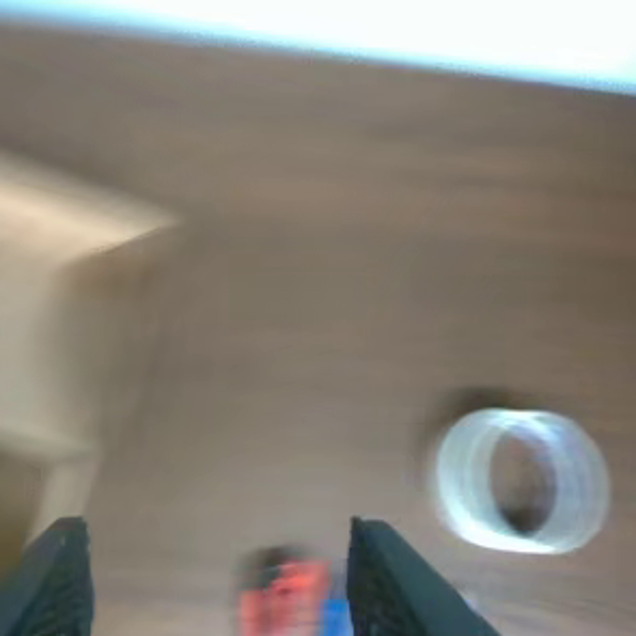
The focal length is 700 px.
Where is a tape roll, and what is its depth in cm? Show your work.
Location: (570, 458)
Edges: (521, 410), (521, 550)
Apparent size = 550 − 410 = 140 px
Physical size ≈ 9.1 cm
Distance from the camera = focal length × physical size / apparent size = 700 × 9.1 / 140 = 45.5 cm
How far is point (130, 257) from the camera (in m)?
0.468
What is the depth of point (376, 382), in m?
0.473
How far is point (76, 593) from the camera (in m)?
0.086
